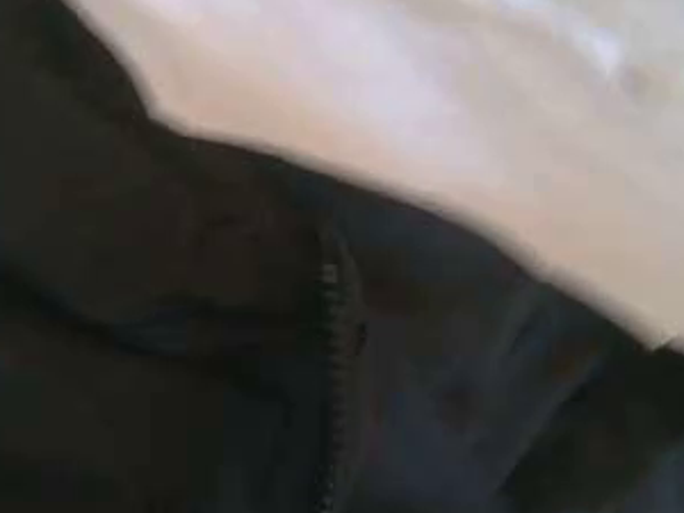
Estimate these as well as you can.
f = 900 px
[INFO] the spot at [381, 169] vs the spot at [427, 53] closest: The spot at [381, 169]
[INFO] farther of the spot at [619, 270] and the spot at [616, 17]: The spot at [616, 17]
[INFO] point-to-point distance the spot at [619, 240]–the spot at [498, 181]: 8.9 cm
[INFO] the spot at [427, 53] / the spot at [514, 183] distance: 12.0 cm
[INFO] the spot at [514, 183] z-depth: 57.0 cm
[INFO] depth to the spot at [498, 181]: 56.2 cm
